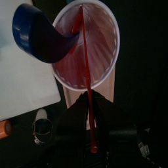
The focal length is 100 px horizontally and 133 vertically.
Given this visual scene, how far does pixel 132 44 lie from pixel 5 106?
384 millimetres

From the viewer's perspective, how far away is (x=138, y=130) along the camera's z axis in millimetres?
507

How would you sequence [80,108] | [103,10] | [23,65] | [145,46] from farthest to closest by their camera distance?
[145,46] → [23,65] → [103,10] → [80,108]

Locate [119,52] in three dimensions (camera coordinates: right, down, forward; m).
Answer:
(0.101, -0.069, 0.296)

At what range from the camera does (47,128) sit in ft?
1.027

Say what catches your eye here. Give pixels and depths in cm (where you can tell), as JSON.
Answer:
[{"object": "red knife", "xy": [88, 79]}, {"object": "red cup", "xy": [98, 40], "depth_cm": 20.0}, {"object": "blue knife", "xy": [36, 36], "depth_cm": 9.5}]

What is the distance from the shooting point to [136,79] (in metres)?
0.361

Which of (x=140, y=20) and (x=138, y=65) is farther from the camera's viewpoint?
(x=138, y=65)

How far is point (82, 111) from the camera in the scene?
0.091 m

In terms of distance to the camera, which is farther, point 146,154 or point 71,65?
point 146,154

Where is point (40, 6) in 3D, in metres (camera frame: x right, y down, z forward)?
(-0.087, -0.117, 0.203)

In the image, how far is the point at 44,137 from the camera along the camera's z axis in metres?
0.300

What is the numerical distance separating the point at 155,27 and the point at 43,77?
0.327 m

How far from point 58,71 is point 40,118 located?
0.591 feet

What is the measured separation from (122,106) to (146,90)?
10.5 centimetres

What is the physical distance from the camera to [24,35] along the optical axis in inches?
3.45

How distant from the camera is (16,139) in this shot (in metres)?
0.358

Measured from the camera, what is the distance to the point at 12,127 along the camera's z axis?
1.083 feet
